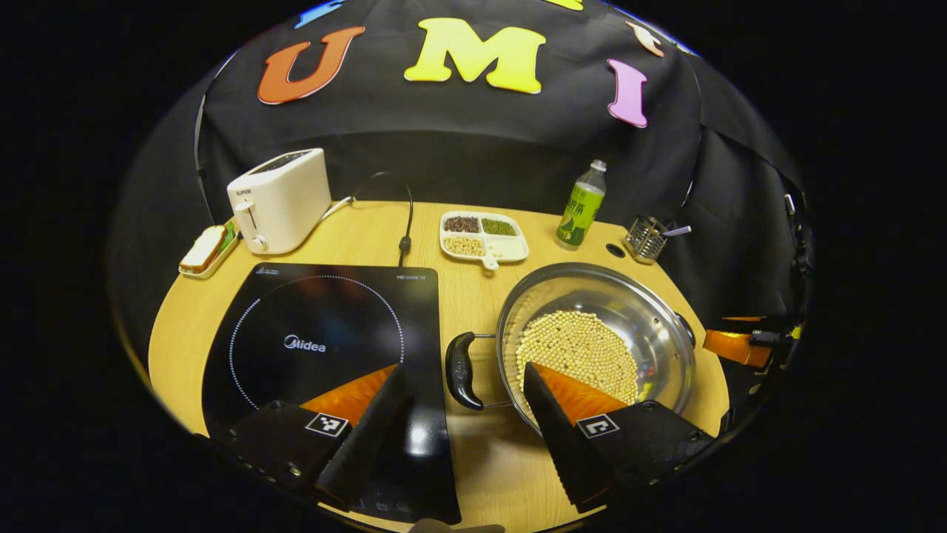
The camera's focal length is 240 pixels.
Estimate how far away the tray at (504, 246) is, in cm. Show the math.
Actual span ≈ 16.4 cm
Edge pixels: (440, 234), (528, 246)
Apparent span = √((528 − 440)² + (246 − 234)²) = 89 px
Depth = focal length × actual span ÷ apparent span = 240 × 16.4 ÷ 89 = 44.2 cm
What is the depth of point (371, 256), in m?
0.366
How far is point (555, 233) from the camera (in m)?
0.510
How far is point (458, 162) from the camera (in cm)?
54.5
